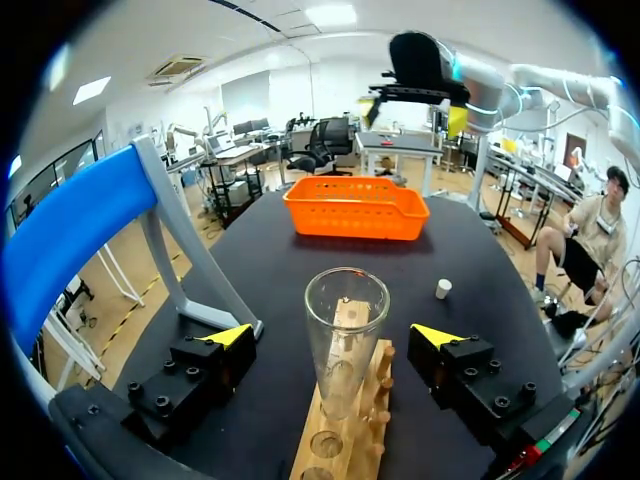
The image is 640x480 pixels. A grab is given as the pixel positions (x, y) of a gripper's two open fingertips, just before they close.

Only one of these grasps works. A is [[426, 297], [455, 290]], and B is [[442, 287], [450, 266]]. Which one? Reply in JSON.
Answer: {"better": "A", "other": "finger_hits_object"}

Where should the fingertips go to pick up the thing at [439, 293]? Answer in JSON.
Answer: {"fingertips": [[429, 287], [452, 298]]}

